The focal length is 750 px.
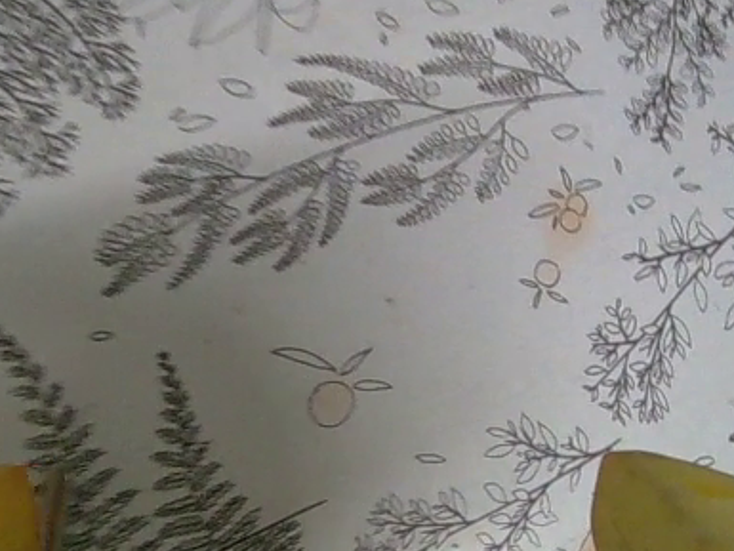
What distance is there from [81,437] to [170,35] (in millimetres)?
69

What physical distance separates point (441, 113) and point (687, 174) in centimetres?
6.2

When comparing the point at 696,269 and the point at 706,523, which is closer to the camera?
the point at 706,523

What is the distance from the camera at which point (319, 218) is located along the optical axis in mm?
134

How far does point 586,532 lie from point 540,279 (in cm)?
4.9

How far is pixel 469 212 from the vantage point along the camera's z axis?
0.481 feet

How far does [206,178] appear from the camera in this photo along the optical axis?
0.413 feet

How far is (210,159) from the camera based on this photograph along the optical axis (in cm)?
12.6

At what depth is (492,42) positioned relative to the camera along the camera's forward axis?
0.153m

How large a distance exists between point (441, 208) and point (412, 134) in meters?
0.015

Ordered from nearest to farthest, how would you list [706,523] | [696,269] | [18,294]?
[706,523] → [18,294] → [696,269]

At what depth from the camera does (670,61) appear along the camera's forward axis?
0.172m

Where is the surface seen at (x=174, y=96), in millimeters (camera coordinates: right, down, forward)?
(-33, -31, 125)

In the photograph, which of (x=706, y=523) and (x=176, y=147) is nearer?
(x=706, y=523)

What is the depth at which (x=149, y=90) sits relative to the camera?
0.123 metres

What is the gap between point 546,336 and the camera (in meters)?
0.150

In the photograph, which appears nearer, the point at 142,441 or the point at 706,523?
the point at 706,523

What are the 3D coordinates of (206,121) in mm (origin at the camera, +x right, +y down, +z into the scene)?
(-28, -27, 127)

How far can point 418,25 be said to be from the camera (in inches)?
5.77

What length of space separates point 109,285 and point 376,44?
0.224 ft

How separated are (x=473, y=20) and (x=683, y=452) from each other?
0.325 feet

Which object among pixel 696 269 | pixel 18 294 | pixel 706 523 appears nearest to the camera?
pixel 706 523

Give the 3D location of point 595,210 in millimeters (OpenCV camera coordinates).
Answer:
(47, -14, 159)
